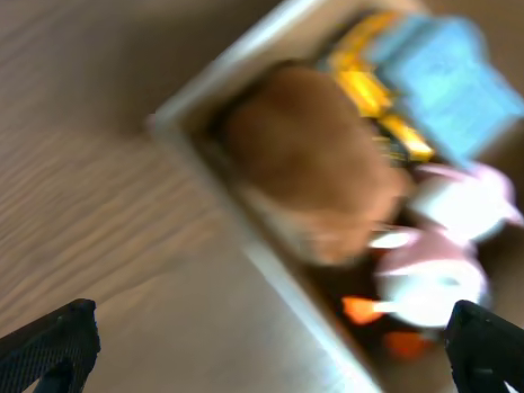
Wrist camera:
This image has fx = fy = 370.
Input: In which lateral direction, left or right, does the brown plush toy sit relative to the gripper?
Output: Right.
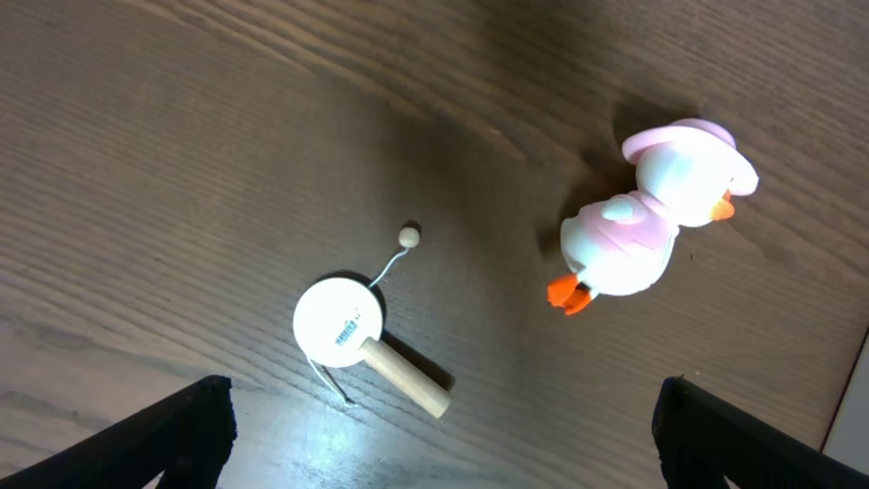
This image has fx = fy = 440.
Input: In which lateral direction, left or right, does the wooden handle sit relative to the gripper?
Output: Left.
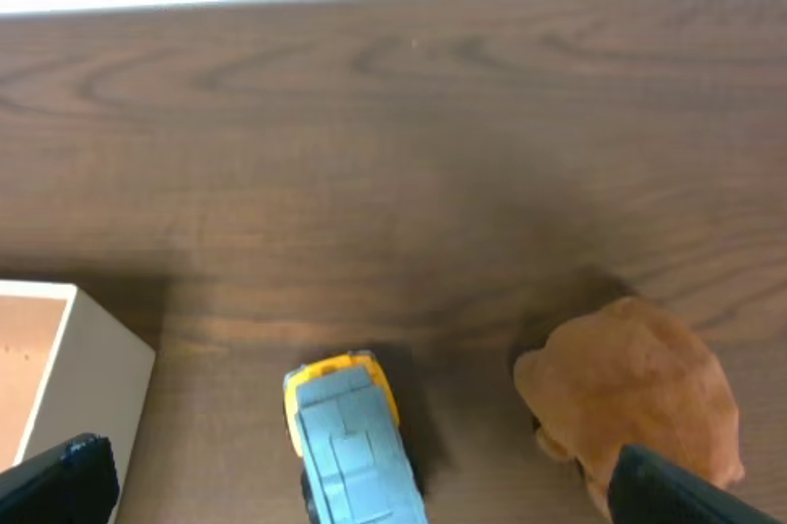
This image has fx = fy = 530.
Input: In which lateral direction, left or right, does the brown plush toy sit relative to the gripper?
Output: Right.
